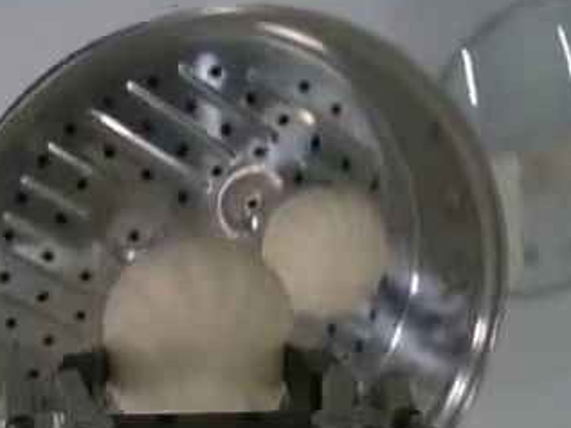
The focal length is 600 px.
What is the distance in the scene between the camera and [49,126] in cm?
30.6

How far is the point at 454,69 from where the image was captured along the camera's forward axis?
0.56 metres

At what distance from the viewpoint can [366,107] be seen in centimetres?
36.7

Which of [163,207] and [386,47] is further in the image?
[163,207]

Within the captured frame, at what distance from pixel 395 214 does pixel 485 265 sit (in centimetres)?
6.6

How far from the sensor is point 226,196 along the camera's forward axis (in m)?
0.35

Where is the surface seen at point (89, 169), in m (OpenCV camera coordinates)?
(-0.110, -0.025, 0.320)

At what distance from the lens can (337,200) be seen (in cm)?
35.2

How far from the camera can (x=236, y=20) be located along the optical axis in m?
0.26

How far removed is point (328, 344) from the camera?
1.325 feet

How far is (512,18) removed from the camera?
0.57 m

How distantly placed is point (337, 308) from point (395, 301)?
0.07m

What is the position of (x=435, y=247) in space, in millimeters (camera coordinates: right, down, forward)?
(87, 20, 375)

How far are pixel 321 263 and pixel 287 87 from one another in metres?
0.10

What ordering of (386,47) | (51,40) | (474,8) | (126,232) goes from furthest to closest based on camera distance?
(474,8) > (51,40) > (126,232) > (386,47)

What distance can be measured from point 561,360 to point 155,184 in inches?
21.74

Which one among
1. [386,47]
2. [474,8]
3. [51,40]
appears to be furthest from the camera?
[474,8]

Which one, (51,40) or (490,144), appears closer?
(51,40)

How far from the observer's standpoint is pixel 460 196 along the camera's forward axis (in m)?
0.35

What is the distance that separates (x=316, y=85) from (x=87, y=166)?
141mm

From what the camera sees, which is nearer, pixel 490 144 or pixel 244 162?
pixel 244 162

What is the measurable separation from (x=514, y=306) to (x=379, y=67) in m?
0.44

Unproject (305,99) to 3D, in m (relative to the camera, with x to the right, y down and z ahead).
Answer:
(0.010, -0.067, 0.358)
